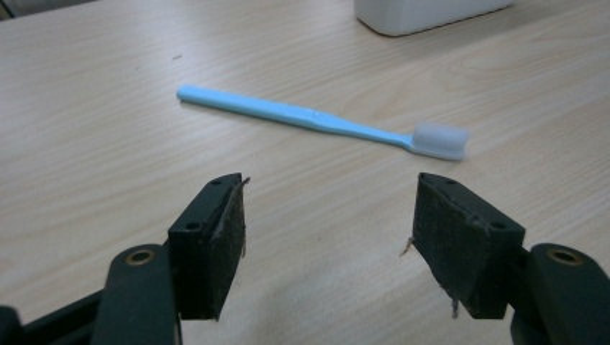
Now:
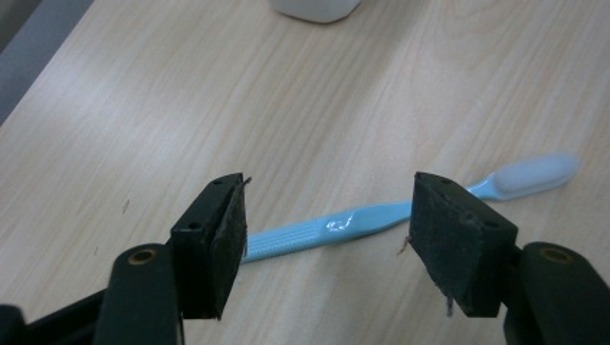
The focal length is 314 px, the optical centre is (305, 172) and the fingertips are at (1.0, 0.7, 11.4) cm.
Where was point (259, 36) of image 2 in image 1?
[332, 23]
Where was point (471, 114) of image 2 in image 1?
[429, 108]
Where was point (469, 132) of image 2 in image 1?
[421, 116]
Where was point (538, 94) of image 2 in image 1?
[478, 119]
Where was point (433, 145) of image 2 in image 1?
[394, 112]
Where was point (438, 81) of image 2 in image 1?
[423, 87]
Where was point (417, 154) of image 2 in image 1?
[381, 111]
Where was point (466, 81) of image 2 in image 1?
[439, 94]
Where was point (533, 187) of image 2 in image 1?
[436, 148]
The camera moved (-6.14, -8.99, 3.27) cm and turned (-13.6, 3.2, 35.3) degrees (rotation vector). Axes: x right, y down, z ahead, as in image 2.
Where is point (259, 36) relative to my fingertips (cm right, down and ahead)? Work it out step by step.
Match in image 1: (332, 23)
Lens distortion: small
Corrected for the turn = (332, 23) rotated by (13.6, -3.2, -35.3) degrees = (188, -58)
Parallax in y = -58 - 36 = -94 px
Pixels from centre = -58 - 172 = -230 px
Depth = (focal length * move down - pixels from centre * move ahead) / parallax = (314 * (-8.99) - (-230) * 3.27) / (-94) = (-2822.86 - (-752.1)) / (-94) = -2070.76 / (-94) = 22.0 cm
Right of the camera = (x - centre x) * depth / focal length = (259 - 305) * 22.0 / 314 = -3.2 cm
Down from the camera = (y - centre y) * depth / focal length = (36 - 172) * 22.0 / 314 = -9.5 cm
From the fingertips = (right, down, depth) - fingertips = (-3.2, -9.5, 22.0) - (1.0, 0.7, 11.4) = (-4.2, -10.2, 10.6) cm
Between the fingers? no
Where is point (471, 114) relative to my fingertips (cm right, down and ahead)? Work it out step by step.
Match in image 1: (429, 108)
Lens distortion: small
Corrected for the turn = (429, 108) rotated by (13.6, -3.2, -35.3) degrees = (334, -31)
Parallax in y = -31 - 114 = -145 px
Pixels from centre = -31 - 172 = -203 px
Depth = (focal length * move down - pixels from centre * move ahead) / parallax = (314 * (-8.99) - (-203) * 3.27) / (-145) = (-2822.86 - (-663.81)) / (-145) = -2159.05 / (-145) = 14.9 cm
Right of the camera = (x - centre x) * depth / focal length = (471 - 305) * 14.9 / 314 = 7.9 cm
Down from the camera = (y - centre y) * depth / focal length = (114 - 172) * 14.9 / 314 = -2.8 cm
From the fingertips = (right, down, depth) - fingertips = (7.9, -2.8, 14.9) - (1.0, 0.7, 11.4) = (6.9, -3.5, 3.5) cm
Between the fingers? no
